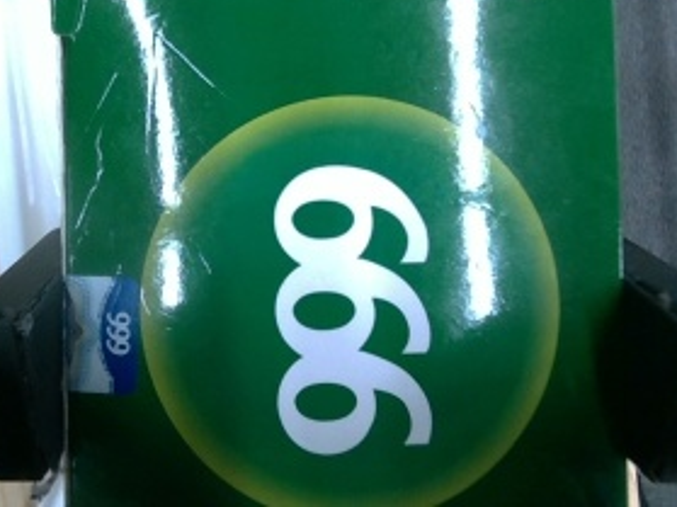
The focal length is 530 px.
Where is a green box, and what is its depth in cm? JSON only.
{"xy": [343, 197], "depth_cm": 7.1}
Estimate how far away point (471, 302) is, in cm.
7.1
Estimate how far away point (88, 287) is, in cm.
7.3
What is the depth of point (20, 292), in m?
0.070
